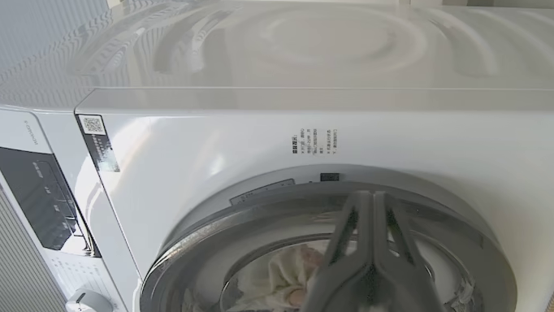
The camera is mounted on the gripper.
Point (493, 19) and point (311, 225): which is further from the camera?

That would be point (493, 19).

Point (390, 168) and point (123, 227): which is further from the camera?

That would be point (123, 227).

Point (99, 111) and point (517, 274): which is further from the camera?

That would be point (517, 274).

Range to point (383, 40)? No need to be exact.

That's 511 mm.

